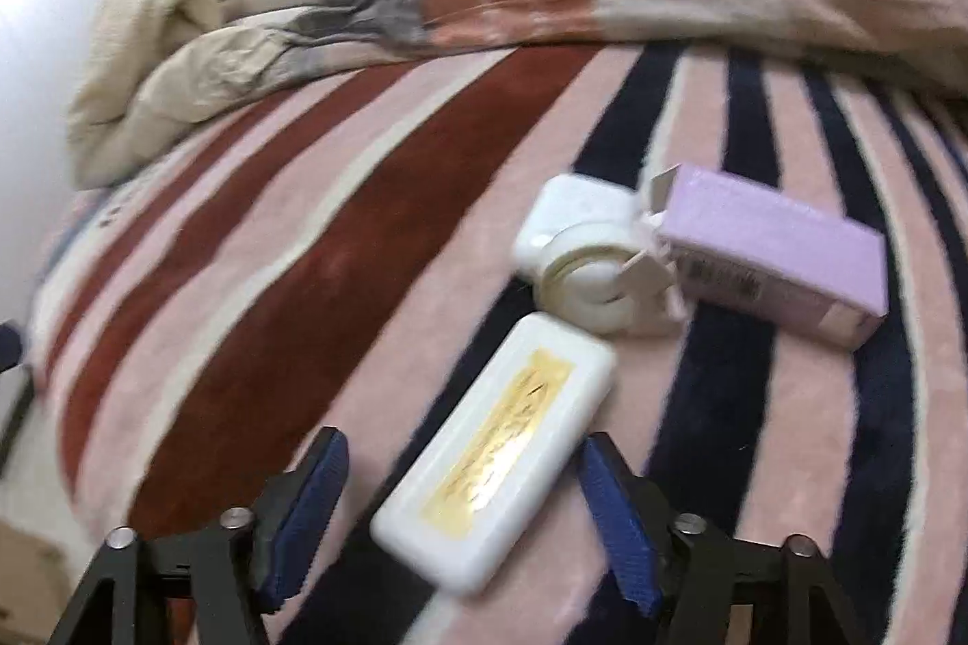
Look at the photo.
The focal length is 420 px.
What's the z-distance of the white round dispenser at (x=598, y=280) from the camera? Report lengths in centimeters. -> 12.2 cm.
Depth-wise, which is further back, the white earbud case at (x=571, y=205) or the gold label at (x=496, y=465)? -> The white earbud case.
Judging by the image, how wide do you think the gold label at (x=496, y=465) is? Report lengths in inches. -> 0.5 in.
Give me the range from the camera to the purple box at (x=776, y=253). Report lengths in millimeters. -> 103 mm.
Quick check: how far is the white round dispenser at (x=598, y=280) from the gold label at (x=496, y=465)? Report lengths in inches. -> 2.4 in.
